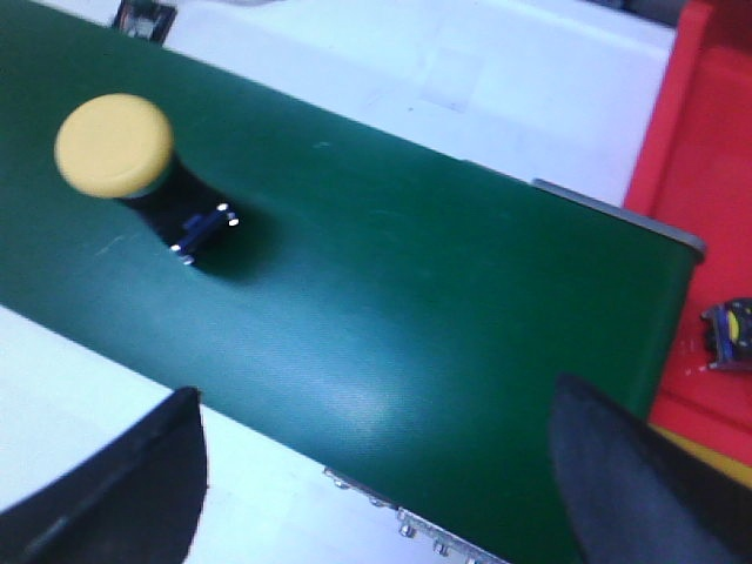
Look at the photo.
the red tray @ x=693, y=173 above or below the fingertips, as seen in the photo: above
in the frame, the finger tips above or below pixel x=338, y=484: above
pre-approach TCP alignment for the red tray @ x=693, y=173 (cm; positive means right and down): [+18, +0]
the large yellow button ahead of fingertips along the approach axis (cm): 6
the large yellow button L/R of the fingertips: left
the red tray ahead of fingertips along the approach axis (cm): 24
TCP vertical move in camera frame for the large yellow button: up
